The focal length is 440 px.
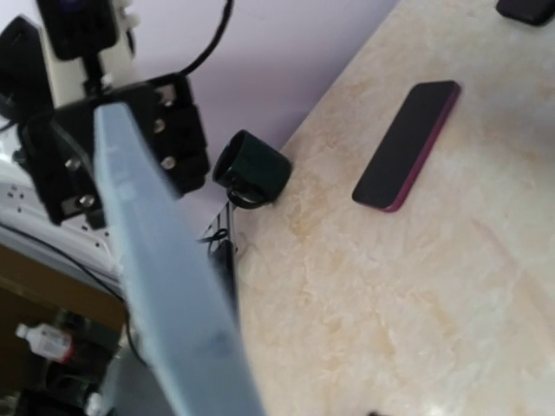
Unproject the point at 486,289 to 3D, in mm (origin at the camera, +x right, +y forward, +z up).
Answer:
(143, 278, -55)

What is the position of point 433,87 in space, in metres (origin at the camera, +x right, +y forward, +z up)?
(0.162, 0.426, 0.123)

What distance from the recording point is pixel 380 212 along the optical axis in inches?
16.48

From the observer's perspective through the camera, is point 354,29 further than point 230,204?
No

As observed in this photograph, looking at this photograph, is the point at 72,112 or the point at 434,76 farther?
the point at 434,76

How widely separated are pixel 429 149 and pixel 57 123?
0.32 meters

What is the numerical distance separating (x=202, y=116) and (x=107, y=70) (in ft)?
1.64

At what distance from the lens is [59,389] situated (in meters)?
3.15

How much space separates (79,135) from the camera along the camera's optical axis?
0.20 metres

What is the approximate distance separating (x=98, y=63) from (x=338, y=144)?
0.38m

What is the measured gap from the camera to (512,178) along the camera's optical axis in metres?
0.30

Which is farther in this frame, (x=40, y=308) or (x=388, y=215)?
(x=40, y=308)

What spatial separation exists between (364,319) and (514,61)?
26.2 cm

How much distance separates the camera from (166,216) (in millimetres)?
66

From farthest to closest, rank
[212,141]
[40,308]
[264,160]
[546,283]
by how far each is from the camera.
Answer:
[40,308], [212,141], [264,160], [546,283]

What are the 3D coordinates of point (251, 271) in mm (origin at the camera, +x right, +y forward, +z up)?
(-30, 596, -86)

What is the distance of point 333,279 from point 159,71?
0.45 meters

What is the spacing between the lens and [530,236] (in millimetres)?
267

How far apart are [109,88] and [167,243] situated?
209mm

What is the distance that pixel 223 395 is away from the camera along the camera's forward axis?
0.172ft

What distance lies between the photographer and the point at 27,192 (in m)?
0.49

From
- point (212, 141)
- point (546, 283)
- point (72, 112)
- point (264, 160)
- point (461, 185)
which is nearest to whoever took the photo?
point (72, 112)

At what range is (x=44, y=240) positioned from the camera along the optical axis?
2.605ft
